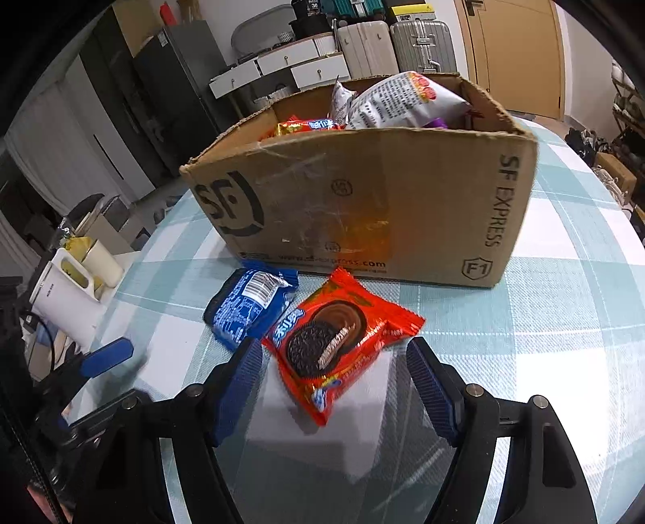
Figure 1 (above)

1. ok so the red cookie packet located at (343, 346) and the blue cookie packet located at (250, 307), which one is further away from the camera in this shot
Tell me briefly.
Probably the blue cookie packet.
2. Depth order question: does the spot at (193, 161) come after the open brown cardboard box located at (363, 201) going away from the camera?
Yes
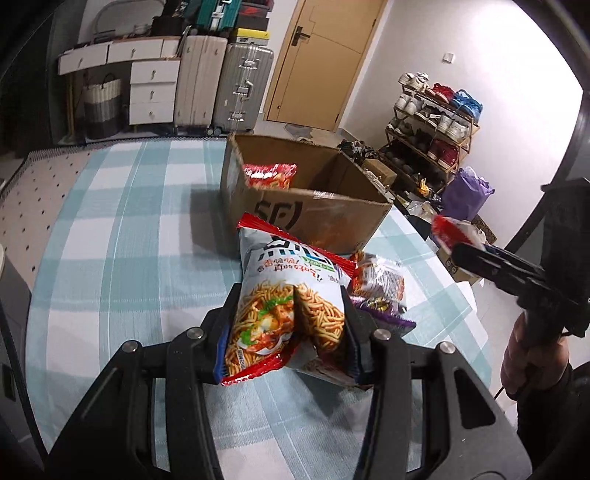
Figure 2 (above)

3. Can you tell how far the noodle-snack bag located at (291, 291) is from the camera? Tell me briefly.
Estimated at 0.09 m.
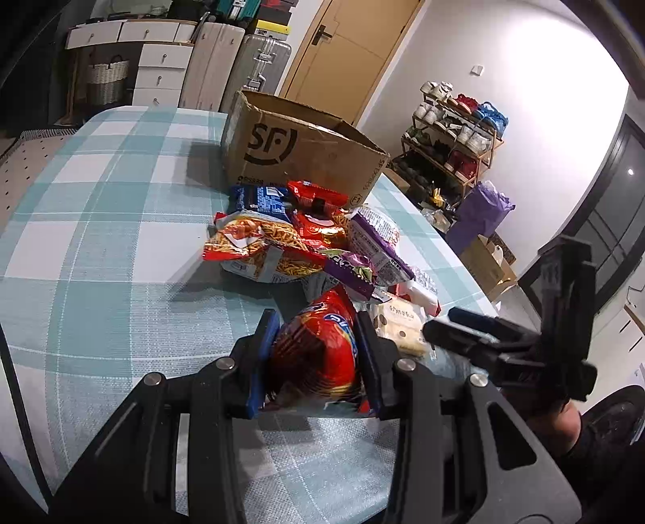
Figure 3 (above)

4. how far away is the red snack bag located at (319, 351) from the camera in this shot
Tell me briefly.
Close to 0.08 m.
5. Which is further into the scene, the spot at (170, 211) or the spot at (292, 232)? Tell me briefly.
the spot at (170, 211)
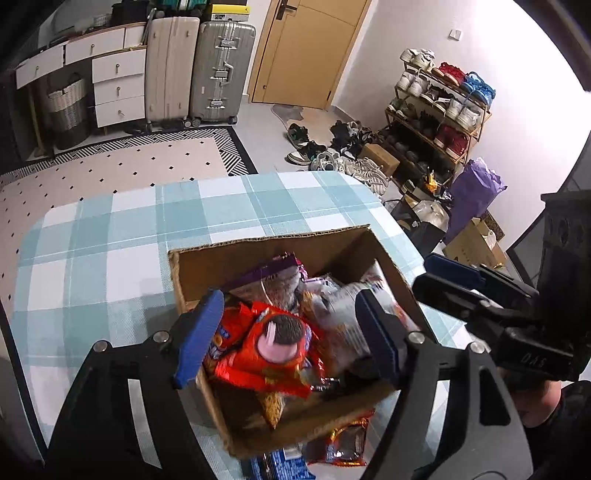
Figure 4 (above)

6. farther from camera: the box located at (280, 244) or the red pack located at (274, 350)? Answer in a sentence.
The box, it's more distant.
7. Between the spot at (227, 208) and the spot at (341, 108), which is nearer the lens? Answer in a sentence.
That would be the spot at (227, 208).
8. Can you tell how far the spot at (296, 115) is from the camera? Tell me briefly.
Around 1.87 m.
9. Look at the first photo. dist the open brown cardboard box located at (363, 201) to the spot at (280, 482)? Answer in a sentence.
It's about 0.16 m.
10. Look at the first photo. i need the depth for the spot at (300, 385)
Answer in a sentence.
Its depth is about 0.11 m.
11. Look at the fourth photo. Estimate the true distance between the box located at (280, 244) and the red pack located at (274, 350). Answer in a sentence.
They're about 0.09 m apart.
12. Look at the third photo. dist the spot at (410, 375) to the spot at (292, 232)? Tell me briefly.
Estimated: 0.13 m.
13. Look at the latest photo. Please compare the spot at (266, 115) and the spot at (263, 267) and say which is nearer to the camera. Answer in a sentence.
The spot at (263, 267) is closer.
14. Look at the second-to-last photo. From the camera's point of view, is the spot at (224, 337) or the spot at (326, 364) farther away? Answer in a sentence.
The spot at (224, 337) is more distant.
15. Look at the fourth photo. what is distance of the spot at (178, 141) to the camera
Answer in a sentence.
Its depth is about 1.16 m.
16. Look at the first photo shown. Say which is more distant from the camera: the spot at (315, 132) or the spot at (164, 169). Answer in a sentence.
The spot at (164, 169) sits farther back.
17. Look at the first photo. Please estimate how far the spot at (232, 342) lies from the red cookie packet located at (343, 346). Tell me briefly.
0.07 m
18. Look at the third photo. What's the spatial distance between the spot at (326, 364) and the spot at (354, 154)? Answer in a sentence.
It comes to 0.27 m.
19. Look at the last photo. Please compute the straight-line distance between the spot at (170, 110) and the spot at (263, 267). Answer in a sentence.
My estimate is 1.45 m.
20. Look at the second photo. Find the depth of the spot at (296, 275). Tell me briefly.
About 0.10 m from the camera.
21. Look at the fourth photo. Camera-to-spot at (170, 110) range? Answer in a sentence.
The camera is 1.15 m from the spot at (170, 110).
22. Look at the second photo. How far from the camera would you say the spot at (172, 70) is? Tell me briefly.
Roughly 1.08 m.
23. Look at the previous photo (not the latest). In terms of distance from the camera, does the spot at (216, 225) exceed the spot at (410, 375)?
Yes
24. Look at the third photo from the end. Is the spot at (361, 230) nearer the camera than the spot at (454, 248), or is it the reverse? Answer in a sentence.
The spot at (454, 248) sits closer.
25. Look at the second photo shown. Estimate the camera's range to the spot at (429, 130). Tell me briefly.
1.40 m from the camera.
